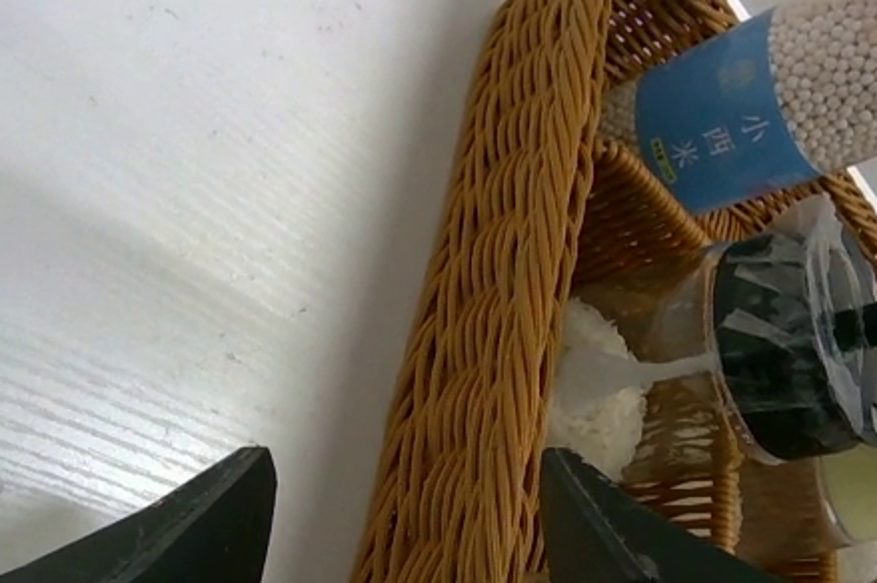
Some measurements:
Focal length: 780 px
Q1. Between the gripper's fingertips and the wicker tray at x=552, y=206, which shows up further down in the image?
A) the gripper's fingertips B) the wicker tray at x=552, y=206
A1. A)

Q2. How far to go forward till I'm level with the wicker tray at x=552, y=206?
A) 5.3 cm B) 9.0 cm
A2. B)

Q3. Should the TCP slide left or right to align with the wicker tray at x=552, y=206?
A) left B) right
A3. B)

